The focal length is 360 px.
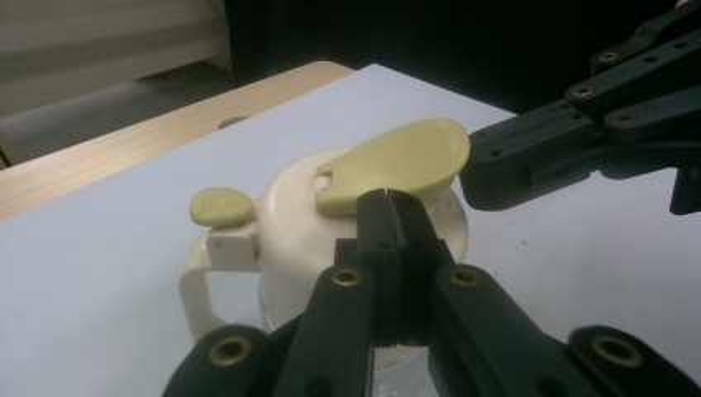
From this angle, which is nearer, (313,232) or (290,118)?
(313,232)

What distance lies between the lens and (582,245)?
29.3cm

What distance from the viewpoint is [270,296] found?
121 mm

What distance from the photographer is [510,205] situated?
0.12m

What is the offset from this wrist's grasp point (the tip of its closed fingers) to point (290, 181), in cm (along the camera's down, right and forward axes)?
(-1.4, -3.1, 1.3)

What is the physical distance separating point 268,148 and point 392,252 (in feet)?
0.99

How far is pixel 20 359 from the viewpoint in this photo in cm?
18.5

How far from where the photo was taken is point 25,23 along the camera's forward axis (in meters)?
1.07

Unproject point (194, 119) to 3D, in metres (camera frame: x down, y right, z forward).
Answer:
(-0.093, -0.185, 0.423)

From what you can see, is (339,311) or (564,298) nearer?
(339,311)

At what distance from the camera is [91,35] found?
4.000ft

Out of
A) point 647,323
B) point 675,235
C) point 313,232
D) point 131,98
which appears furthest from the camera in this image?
point 131,98

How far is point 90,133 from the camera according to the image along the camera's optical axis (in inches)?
57.23

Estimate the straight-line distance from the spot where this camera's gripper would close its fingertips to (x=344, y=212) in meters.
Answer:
0.02

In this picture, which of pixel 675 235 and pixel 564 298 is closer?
pixel 564 298

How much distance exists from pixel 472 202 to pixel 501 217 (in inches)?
8.35

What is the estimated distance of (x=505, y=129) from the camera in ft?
0.39

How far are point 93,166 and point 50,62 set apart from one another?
1.17m

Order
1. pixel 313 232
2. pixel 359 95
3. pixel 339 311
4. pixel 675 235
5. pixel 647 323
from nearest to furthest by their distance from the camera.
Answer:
pixel 339 311
pixel 313 232
pixel 647 323
pixel 675 235
pixel 359 95

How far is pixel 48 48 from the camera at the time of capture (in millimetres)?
1137

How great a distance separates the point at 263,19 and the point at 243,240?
4.937ft

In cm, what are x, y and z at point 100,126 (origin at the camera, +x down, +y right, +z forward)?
(-30.4, -105.3, 149.5)

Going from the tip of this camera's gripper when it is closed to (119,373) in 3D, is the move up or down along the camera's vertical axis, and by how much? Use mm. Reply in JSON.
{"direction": "down", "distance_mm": 83}

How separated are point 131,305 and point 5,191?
201 millimetres

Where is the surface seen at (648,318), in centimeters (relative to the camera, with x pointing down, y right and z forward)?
(8.2, 20.5, 24.5)

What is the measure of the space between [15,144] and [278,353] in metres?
1.82

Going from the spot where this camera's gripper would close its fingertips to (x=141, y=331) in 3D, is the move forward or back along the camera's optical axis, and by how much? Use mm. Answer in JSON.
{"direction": "forward", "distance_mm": 89}
